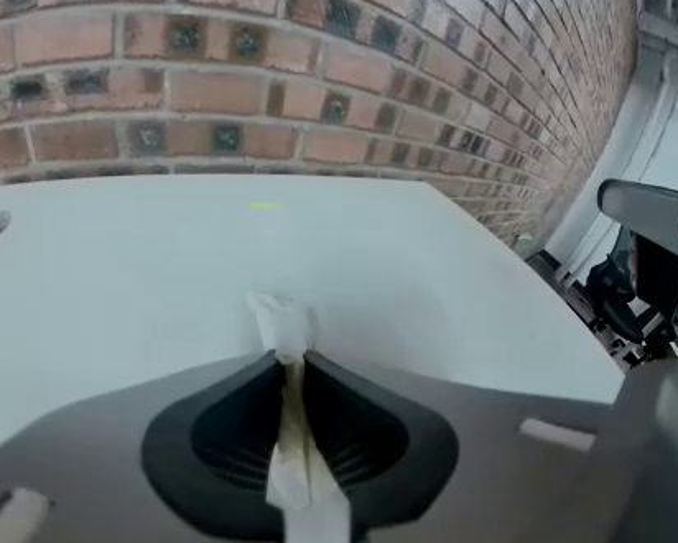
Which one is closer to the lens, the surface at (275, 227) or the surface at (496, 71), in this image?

The surface at (275, 227) is nearer.

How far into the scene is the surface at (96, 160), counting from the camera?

18.7cm or so.

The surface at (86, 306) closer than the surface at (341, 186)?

yes

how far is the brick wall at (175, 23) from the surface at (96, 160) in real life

They're about 18.7cm apart.

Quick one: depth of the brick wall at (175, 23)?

Approximately 13.6cm.

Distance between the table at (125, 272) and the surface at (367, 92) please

Roughly 38.3cm in a straight line.

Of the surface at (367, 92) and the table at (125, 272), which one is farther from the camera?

The surface at (367, 92) is further.

